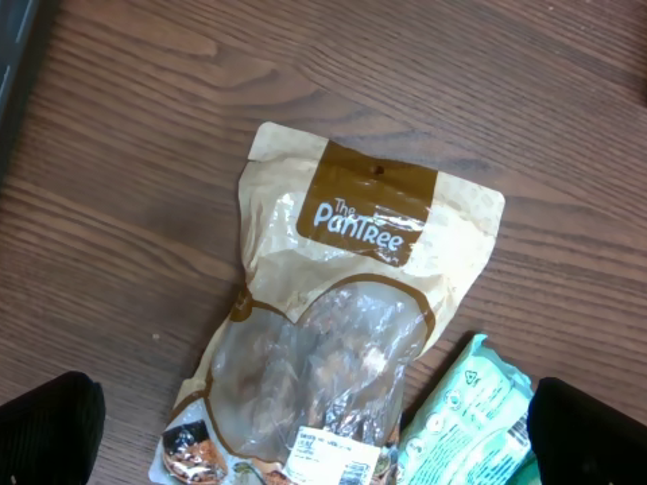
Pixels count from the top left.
(1) If the image is read out row by row starting from the top, is the white label at 330,458 reached before the brown Pantree pouch at 370,229?
Solution: no
(2) Which gripper side, right or left, should face the teal packet at 465,443 for a sideways push, as the camera sees it?
Solution: right
(3) Which side of the white label at 330,458, right or left in the camera view, faces away from the teal packet at 465,443?
Solution: left
